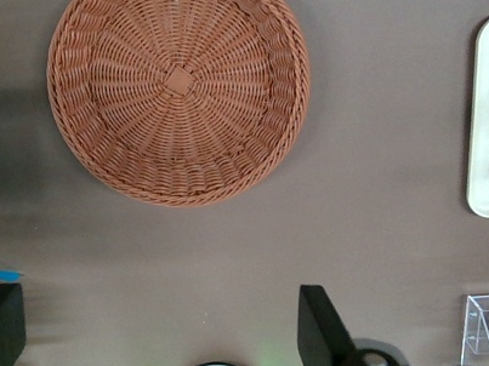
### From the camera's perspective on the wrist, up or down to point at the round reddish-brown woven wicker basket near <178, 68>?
That's a move up.

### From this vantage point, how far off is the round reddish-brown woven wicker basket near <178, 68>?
Roughly 55.8 cm from the viewpoint.

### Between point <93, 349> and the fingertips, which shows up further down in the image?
In the image, point <93, 349> appears further down.

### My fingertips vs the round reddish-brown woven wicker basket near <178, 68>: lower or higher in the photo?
The fingertips are lower in the photo.

